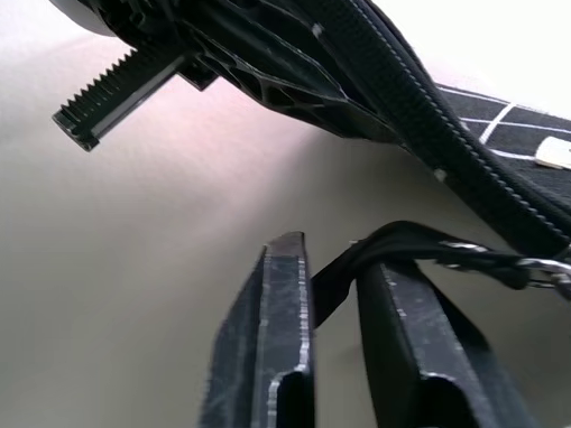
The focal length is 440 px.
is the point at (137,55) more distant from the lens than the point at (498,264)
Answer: yes
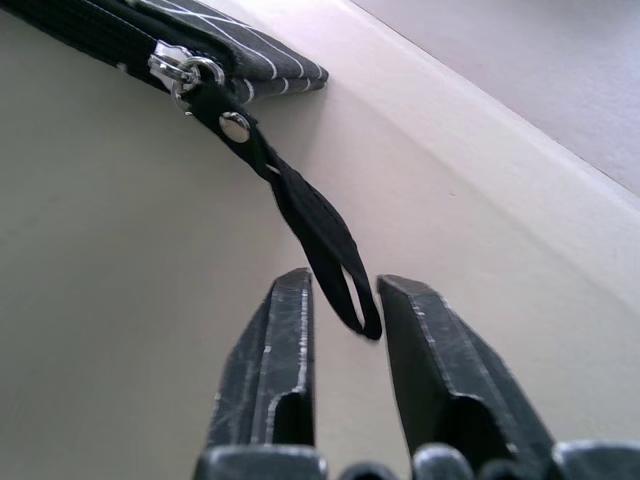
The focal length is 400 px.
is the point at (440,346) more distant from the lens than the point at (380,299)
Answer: no
